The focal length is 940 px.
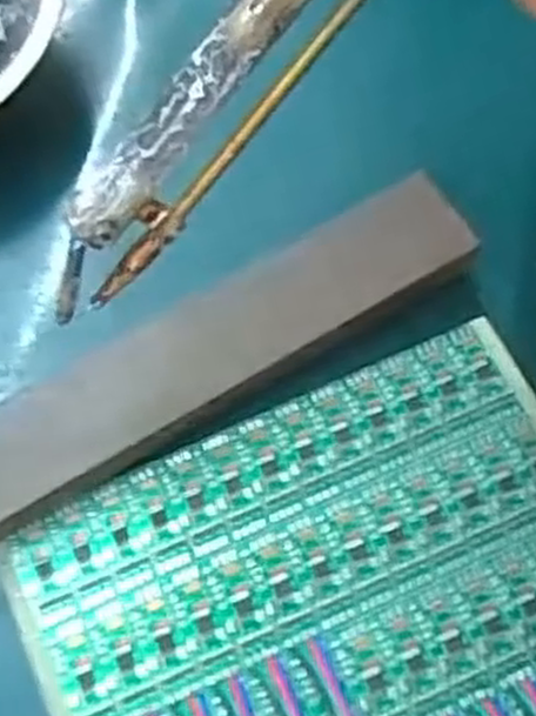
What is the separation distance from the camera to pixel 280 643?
0.861 ft

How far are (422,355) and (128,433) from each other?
0.095 m

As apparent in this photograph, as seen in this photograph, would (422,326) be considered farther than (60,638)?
Yes

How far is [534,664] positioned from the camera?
265mm

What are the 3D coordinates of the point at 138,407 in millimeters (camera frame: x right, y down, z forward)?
(-38, 14, 266)

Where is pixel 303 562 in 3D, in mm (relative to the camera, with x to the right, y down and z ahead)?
(9, 58, 271)

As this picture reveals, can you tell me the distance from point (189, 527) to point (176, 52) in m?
0.174

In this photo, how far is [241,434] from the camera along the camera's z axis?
28.3 cm

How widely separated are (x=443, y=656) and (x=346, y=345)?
9.4 centimetres

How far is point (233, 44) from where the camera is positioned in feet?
0.642

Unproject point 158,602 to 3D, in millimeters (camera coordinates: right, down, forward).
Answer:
(-32, 69, 264)

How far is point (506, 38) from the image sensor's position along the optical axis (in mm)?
326

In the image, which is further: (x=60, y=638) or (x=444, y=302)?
(x=444, y=302)

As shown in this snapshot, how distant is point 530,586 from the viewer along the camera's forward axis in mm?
272

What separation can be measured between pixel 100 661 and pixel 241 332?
10.1 cm

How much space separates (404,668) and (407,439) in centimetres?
6.5

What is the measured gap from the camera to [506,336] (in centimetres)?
30.3

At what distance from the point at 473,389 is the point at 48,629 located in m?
0.144

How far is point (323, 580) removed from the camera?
0.269 meters

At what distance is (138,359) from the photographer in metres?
0.273
